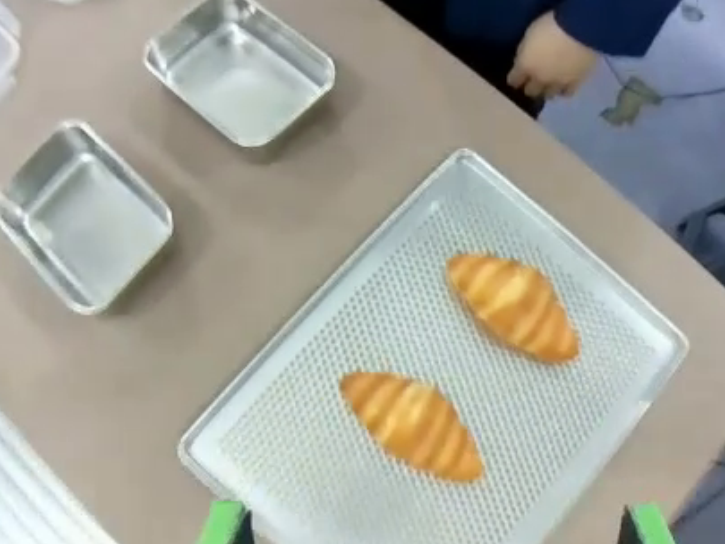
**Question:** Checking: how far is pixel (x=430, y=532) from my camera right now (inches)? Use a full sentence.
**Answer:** Pixel (x=430, y=532) has a depth from the camera of 21.5 inches.

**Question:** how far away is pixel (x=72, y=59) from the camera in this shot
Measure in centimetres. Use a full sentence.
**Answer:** In camera coordinates, pixel (x=72, y=59) has a depth of 68.5 centimetres.

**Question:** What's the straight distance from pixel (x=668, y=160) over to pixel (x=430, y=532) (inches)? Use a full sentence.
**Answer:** The estimated distance from pixel (x=430, y=532) to pixel (x=668, y=160) is 57.7 inches.

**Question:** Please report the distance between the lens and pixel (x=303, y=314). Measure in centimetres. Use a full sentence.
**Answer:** The z-distance from the camera to pixel (x=303, y=314) is 59.5 centimetres.

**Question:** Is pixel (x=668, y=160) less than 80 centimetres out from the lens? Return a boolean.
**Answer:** False

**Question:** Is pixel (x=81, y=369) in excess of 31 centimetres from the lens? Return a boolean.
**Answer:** True

